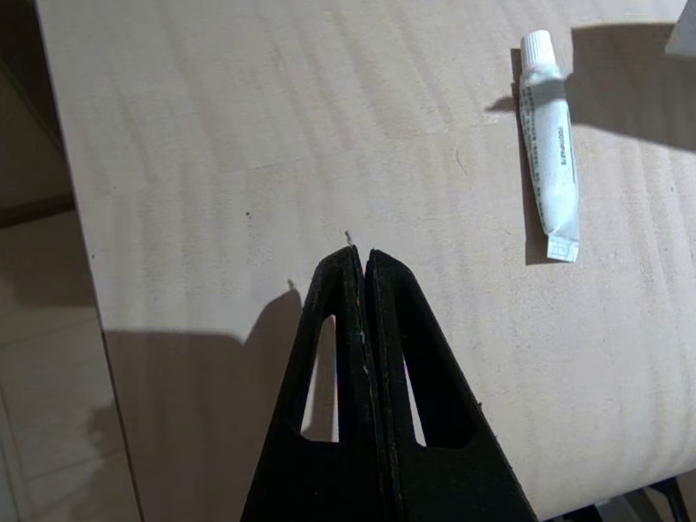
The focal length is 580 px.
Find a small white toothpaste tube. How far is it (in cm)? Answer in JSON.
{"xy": [549, 150], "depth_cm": 17.8}
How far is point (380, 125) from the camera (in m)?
0.180
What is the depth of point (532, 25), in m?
0.194
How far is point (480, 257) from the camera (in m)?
0.178
